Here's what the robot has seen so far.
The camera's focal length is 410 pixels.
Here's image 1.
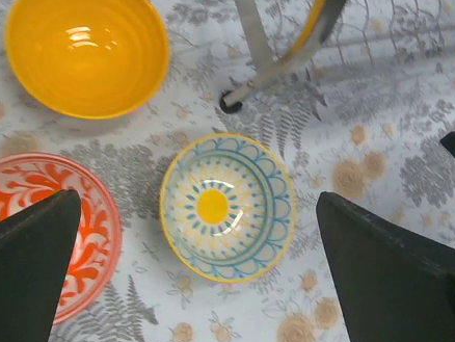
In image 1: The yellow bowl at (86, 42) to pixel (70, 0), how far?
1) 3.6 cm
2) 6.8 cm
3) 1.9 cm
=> 1
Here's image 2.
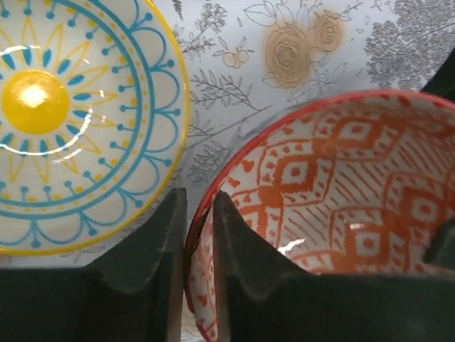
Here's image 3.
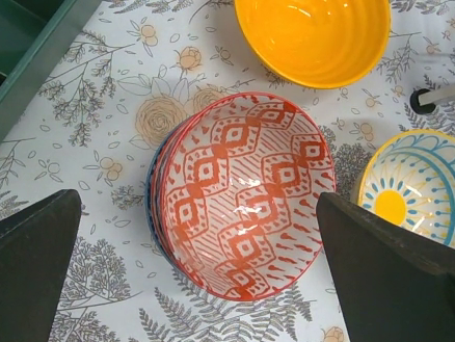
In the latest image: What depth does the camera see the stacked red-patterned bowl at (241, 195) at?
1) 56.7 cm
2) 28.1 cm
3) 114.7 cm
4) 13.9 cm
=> 2
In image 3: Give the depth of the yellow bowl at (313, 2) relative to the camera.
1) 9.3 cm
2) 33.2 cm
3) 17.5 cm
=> 2
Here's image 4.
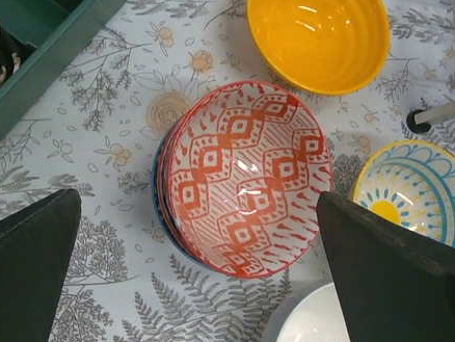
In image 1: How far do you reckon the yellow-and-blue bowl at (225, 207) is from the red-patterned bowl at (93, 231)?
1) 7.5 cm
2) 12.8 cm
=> 2
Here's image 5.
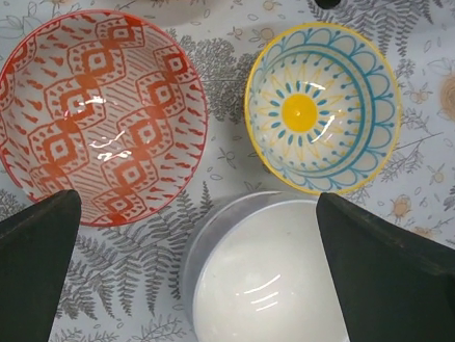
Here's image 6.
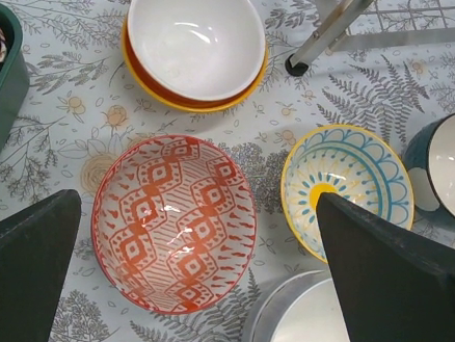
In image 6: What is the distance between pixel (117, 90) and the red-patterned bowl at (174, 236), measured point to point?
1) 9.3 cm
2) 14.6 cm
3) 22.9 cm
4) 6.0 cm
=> 2
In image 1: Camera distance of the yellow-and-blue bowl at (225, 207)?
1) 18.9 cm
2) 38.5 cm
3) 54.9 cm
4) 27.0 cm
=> 2
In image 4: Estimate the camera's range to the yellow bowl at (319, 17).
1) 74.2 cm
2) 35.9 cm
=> 2
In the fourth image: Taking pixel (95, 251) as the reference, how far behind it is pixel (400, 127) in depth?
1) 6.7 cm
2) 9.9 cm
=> 2
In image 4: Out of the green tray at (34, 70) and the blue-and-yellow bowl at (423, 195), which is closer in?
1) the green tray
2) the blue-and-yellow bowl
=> 1
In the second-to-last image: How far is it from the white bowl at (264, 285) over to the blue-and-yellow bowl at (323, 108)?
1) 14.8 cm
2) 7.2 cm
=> 1
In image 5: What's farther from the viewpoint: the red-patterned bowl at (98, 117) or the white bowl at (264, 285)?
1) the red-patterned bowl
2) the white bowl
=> 2
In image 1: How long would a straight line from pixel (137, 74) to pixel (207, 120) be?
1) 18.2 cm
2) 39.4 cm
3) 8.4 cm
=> 3
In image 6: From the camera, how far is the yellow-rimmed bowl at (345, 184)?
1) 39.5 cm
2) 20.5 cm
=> 1
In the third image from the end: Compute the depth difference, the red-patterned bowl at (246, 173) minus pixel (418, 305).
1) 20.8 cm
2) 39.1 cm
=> 1
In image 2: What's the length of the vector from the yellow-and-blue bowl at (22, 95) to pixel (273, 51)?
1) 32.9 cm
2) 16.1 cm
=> 2
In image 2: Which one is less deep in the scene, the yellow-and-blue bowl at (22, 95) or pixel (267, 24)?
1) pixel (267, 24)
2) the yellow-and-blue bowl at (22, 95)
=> 2
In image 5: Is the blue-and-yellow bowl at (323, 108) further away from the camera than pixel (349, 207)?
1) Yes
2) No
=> 1
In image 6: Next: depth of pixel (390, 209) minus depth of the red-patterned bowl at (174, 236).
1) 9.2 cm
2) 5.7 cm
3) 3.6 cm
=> 2
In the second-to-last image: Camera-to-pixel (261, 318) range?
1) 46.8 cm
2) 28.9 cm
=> 2
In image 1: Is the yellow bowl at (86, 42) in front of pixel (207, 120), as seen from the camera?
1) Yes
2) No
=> 1
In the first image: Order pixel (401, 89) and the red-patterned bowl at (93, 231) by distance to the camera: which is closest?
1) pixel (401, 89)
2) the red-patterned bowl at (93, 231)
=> 2
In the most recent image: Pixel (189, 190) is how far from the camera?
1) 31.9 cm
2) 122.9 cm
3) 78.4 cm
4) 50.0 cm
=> 1
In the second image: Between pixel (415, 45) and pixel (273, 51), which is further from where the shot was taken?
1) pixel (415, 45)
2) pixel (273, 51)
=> 1
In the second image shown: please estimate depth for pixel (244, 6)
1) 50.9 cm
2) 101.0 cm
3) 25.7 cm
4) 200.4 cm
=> 3
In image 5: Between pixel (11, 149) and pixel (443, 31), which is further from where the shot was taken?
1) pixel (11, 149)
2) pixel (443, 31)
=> 2
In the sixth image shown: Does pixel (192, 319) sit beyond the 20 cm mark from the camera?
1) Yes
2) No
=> 1
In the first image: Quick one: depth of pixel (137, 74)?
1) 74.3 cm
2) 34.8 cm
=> 2
